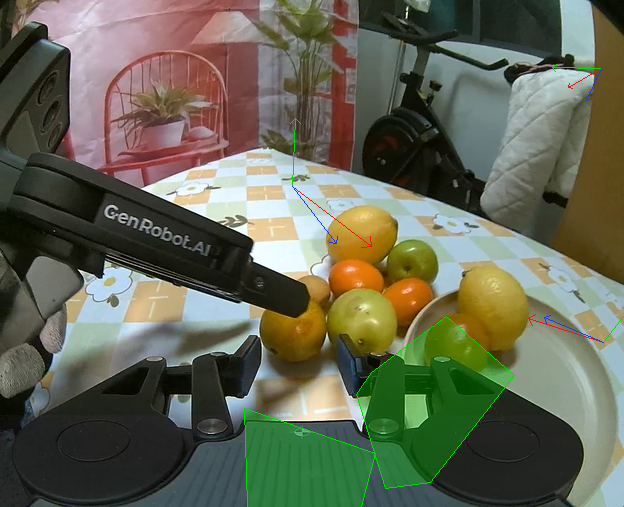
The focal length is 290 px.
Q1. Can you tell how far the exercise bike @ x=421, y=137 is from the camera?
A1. 1.007 metres

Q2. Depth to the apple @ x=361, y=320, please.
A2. 0.171 metres

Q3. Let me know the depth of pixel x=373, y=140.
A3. 1.297 metres

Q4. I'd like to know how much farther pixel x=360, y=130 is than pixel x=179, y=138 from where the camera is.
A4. 0.587 metres

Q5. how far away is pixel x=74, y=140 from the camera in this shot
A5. 0.643 metres

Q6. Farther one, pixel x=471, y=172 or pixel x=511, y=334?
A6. pixel x=471, y=172

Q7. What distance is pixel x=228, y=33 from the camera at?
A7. 0.672 metres

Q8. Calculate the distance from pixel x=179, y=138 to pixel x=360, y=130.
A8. 0.986 metres

